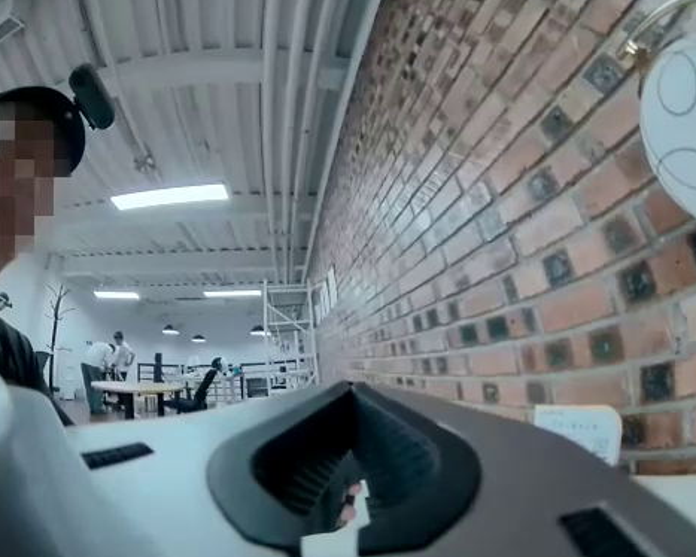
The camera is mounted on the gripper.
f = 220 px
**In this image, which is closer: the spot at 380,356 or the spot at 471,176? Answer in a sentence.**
The spot at 380,356 and the spot at 471,176 differ in depth, and the closer of them is the spot at 471,176.

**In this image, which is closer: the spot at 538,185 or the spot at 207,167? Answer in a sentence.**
The spot at 538,185 and the spot at 207,167 differ in depth, and the closer of them is the spot at 538,185.

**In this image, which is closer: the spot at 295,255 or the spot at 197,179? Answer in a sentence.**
The spot at 295,255 and the spot at 197,179 differ in depth, and the closer of them is the spot at 197,179.

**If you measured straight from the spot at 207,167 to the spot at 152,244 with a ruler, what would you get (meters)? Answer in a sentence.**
From the spot at 207,167 to the spot at 152,244 it is 2.31 m.

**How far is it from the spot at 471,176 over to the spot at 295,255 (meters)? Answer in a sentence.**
The distance from the spot at 471,176 to the spot at 295,255 is 3.85 m.

